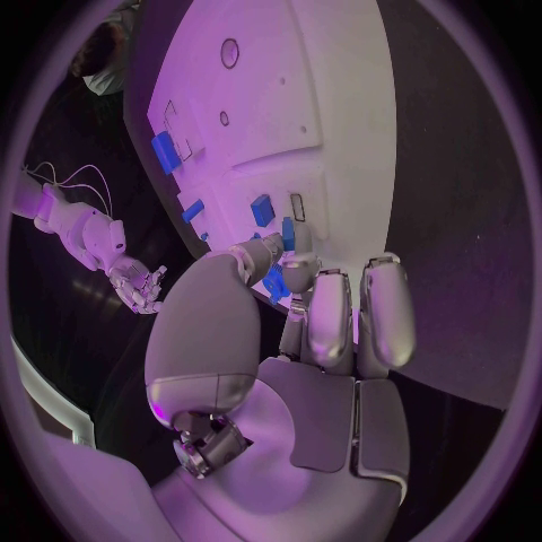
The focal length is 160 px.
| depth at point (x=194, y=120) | 14.0 cm. |
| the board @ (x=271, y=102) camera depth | 8.4 cm. |
